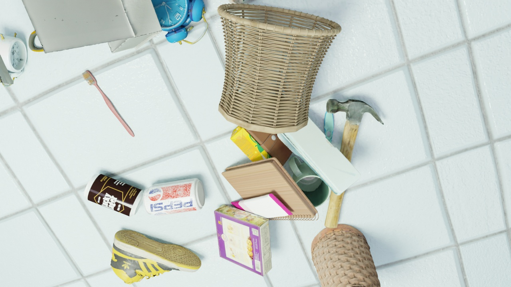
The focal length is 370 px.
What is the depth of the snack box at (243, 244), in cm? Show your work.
Opposite edges: (220, 206), (263, 275)
Physical size ≈ 20.4 cm
Size in pixels = √((263 − 220)² + (275 − 206)²) = 81 px
Distance = focal length × physical size ÷ size in pixels = 370 × 20.4 ÷ 81 = 93.2 cm
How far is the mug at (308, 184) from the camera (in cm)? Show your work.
Opposite edges: (290, 157), (324, 201)
Physical size ≈ 13.0 cm
Size in pixels = √((324 − 290)² + (201 − 157)²) = 56 px
Distance = focal length × physical size ÷ size in pixels = 370 × 13.0 ÷ 56 = 85.9 cm
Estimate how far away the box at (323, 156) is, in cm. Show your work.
Opposite edges: (286, 132), (342, 193)
Physical size ≈ 17.8 cm
Size in pixels = √((342 − 286)² + (193 − 132)²) = 83 px
Distance = focal length × physical size ÷ size in pixels = 370 × 17.8 ÷ 83 = 79.3 cm
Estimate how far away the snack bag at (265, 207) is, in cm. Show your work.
Opposite edges: (231, 202), (292, 214)
Physical size ≈ 14.7 cm
Size in pixels = √((292 − 231)² + (214 − 202)²) = 62 px
Distance = focal length × physical size ÷ size in pixels = 370 × 14.7 ÷ 62 = 87.7 cm
